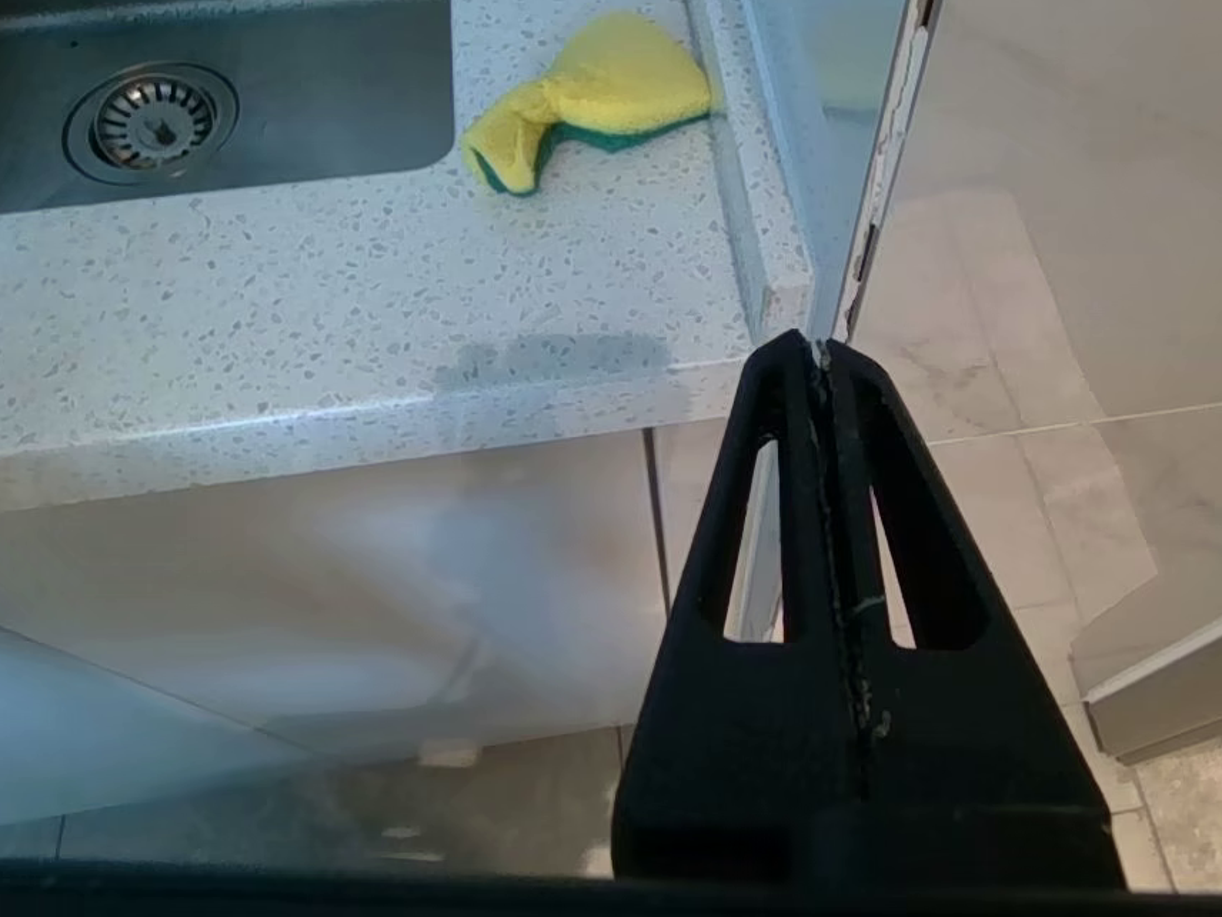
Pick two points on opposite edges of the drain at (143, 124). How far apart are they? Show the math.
Real span ~ 11.7 cm
Edges: (67, 124), (233, 124)
Apparent span = 233 - 67 = 166 px
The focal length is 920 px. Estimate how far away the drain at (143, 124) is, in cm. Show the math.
Distance from the camera = focal length * real span / apparent span = 920 * 11.7 / 166 = 64.8 cm
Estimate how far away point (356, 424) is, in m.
0.311
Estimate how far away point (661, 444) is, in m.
0.374
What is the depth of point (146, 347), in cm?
31.1
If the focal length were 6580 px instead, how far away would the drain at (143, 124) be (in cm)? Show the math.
Distance from the camera = focal length * real span / apparent span = 6580 * 11.7 / 166 = 463.8 cm
